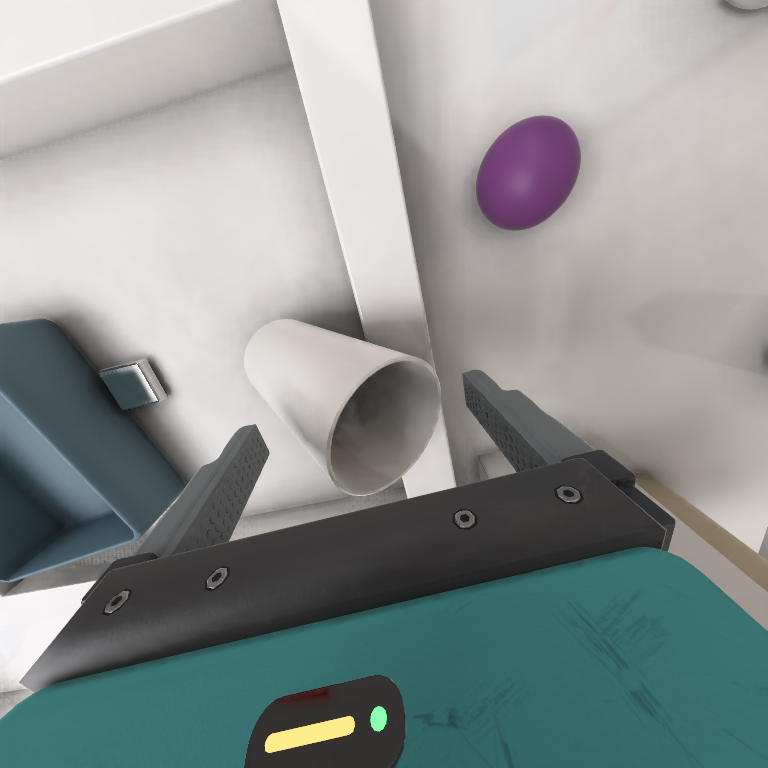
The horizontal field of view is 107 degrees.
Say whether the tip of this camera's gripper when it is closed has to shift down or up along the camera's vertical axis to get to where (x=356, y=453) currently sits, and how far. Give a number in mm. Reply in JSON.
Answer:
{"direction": "down", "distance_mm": 24}

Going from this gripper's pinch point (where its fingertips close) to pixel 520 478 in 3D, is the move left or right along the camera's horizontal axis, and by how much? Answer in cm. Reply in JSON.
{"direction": "right", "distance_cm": 4.1}

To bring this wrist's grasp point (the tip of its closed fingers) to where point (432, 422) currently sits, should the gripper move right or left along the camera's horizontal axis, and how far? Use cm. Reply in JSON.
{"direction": "right", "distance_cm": 3.8}

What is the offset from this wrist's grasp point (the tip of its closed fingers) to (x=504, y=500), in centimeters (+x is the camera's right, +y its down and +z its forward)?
(3.6, 0.7, -9.4)

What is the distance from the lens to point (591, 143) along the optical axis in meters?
0.190

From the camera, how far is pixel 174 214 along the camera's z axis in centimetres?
19.4

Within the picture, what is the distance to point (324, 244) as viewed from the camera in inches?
7.91

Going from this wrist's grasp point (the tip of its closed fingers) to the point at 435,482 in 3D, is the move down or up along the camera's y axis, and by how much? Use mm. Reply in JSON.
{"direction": "down", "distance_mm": 61}

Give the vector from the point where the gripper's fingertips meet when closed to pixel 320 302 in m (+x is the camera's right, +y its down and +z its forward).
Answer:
(-0.037, -0.078, 0.064)

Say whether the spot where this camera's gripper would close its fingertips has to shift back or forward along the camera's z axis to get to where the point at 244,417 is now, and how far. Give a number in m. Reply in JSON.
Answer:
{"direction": "forward", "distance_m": 0.100}

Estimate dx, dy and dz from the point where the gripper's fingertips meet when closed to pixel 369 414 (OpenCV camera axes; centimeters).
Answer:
(0.2, 0.4, 3.3)

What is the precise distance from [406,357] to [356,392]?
3.32 inches

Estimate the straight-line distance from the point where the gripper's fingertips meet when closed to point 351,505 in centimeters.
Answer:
15.9

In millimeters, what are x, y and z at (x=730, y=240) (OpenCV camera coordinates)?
(260, -108, 212)

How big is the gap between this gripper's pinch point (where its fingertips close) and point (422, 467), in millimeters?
88

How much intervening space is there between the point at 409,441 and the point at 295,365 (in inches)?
2.96

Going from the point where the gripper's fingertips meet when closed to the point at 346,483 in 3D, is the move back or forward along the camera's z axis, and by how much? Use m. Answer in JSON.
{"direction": "back", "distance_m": 0.021}

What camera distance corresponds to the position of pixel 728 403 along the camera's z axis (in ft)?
0.855

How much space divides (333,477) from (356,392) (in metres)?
0.089

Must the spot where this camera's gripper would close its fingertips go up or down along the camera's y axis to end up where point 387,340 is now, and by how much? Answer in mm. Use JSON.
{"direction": "up", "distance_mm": 44}
